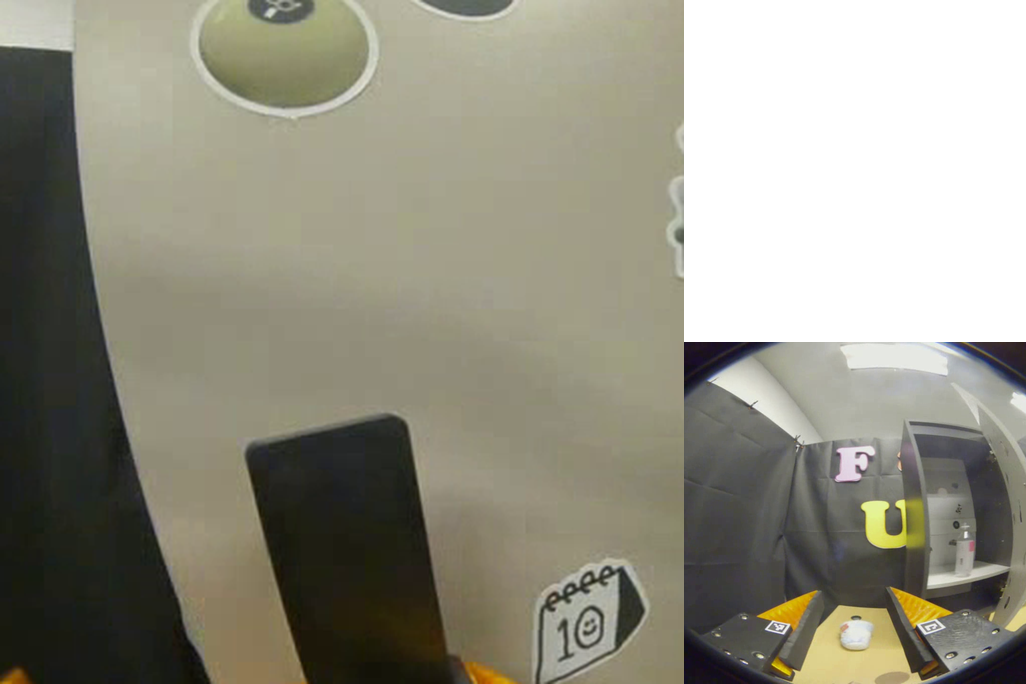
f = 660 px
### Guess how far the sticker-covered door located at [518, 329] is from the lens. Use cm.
Roughly 17.2cm.

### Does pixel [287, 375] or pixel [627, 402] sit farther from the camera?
Pixel [627, 402].

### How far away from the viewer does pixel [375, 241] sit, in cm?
Roughly 16.2cm.

